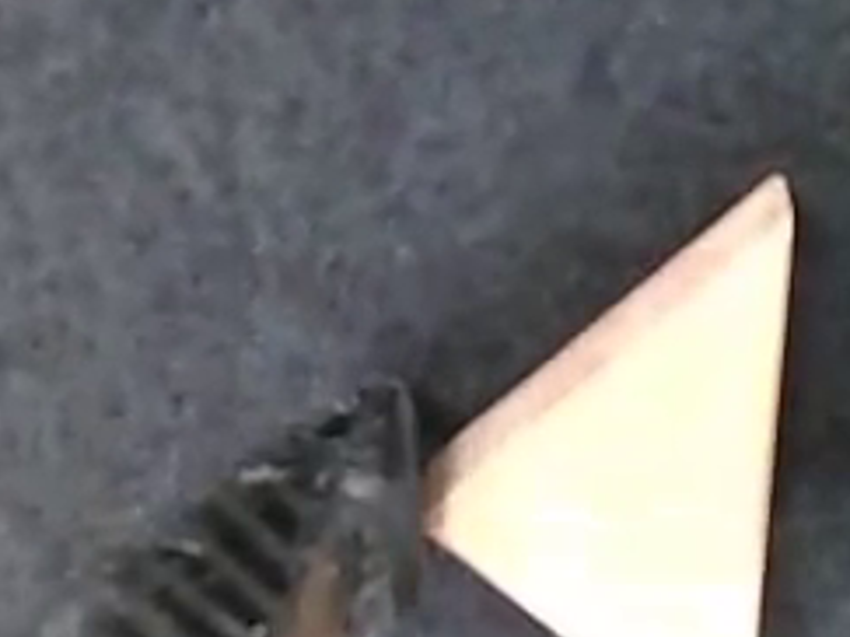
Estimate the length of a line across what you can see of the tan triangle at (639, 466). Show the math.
Real size ≈ 2.3 cm
Edge pixels: (449, 450), (770, 478)
Size in the image = √((770 - 449)² + (478 - 450)²) = 322 px
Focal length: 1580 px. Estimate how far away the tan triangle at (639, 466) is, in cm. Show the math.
Depth = focal length · real size / size in the image = 1580 · 2.3 / 322 = 11.3 cm
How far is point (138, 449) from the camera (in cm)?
12.0
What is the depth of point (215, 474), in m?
0.12
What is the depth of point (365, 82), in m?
0.10
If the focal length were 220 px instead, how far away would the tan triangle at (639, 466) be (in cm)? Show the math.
Depth = focal length · real size / size in the image = 220 · 2.3 / 322 = 1.6 cm
